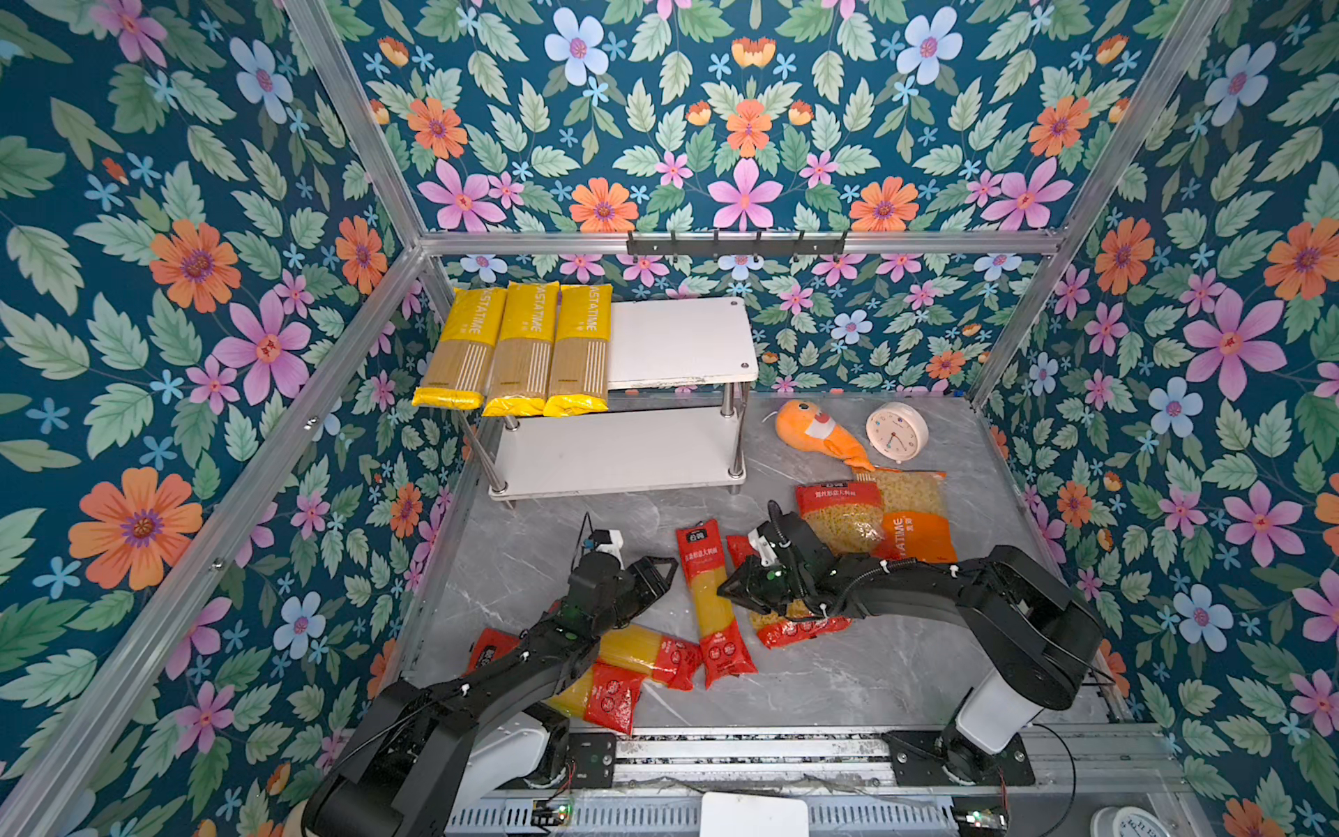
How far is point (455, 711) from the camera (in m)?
0.455
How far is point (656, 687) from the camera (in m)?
0.819
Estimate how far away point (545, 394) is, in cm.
73.4
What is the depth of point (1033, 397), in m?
1.077
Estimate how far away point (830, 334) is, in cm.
114.2
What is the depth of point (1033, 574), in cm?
50.2
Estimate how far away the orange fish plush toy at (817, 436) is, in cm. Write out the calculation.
Endpoints: (778, 408), (856, 465)
True size ≈ 19.9 cm
Size in the image = √((856 - 778)² + (465 - 408)²) = 97 px
Focal length ≈ 510 px
Distance = focal length · true size / size in the image = 510 · 19.9 / 97 = 104.6 cm
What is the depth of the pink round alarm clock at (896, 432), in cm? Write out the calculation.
Endpoints: (865, 432), (928, 432)
True size ≈ 13.1 cm
Size in the image = 928 - 865 = 63 px
Distance = focal length · true size / size in the image = 510 · 13.1 / 63 = 106.0 cm
